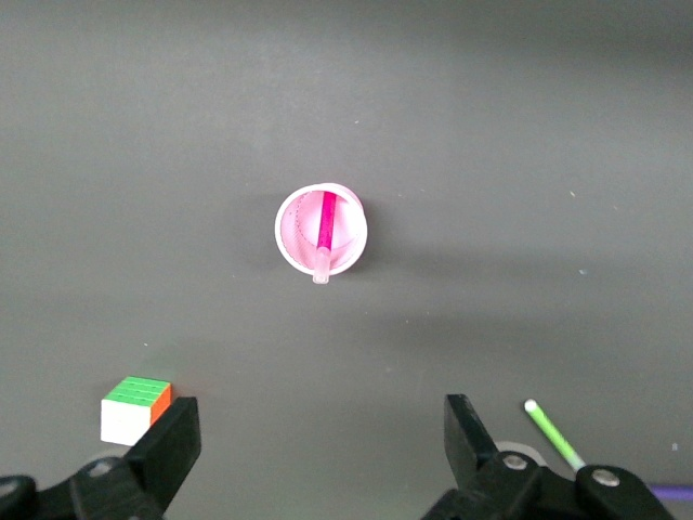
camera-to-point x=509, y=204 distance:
0.490 meters
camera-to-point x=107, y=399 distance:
0.517 meters
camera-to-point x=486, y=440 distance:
0.118 meters
